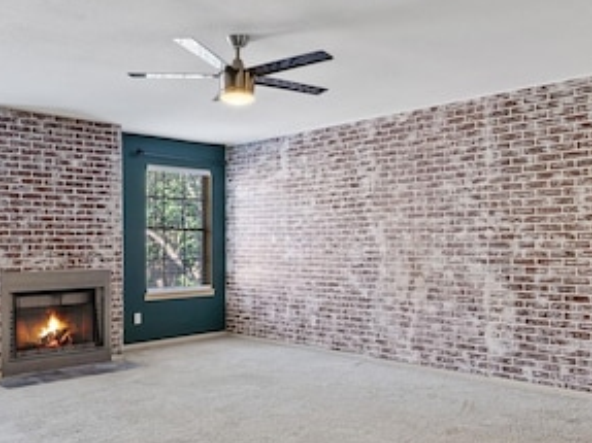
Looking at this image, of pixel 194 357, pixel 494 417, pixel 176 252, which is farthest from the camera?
pixel 176 252

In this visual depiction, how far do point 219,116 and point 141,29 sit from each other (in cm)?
260

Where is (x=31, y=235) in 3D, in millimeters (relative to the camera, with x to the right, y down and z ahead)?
(-2518, 144, 6046)

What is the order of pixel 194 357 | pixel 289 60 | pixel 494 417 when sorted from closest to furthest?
1. pixel 289 60
2. pixel 494 417
3. pixel 194 357

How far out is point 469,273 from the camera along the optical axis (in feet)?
18.6

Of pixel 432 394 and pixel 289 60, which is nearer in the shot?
pixel 289 60

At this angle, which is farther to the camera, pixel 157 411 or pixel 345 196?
pixel 345 196

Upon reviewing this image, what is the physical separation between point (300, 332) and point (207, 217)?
2.02 metres

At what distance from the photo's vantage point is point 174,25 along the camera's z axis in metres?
3.66

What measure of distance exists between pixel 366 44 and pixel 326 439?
8.13 ft

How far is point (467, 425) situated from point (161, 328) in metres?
4.32

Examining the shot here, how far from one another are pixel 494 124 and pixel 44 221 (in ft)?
14.0

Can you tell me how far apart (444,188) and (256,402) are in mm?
2630

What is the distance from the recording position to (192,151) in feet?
26.1

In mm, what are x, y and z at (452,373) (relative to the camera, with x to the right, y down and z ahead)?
(1414, 1382, 5683)

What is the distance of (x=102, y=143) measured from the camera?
661 centimetres

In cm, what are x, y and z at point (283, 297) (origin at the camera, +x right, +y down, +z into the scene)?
(-15, 91, 745)

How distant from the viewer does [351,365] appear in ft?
20.0

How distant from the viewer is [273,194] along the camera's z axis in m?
7.61

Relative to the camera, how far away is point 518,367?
5258 mm

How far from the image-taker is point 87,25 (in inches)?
145

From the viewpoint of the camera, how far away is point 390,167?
20.9ft

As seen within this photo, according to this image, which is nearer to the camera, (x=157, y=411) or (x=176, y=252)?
(x=157, y=411)
